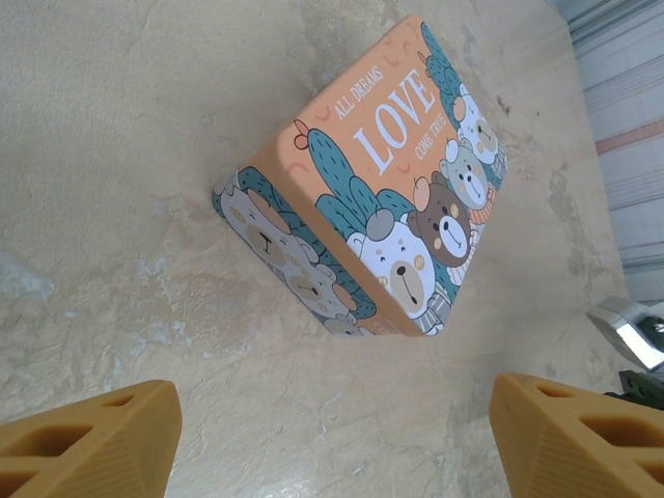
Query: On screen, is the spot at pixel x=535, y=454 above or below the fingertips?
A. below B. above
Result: A
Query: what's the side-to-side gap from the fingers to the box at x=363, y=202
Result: right: 1.5 cm
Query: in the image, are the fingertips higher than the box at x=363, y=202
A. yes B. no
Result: B
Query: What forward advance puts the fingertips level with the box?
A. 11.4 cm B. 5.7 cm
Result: A
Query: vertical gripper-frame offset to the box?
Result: up: 0.6 cm
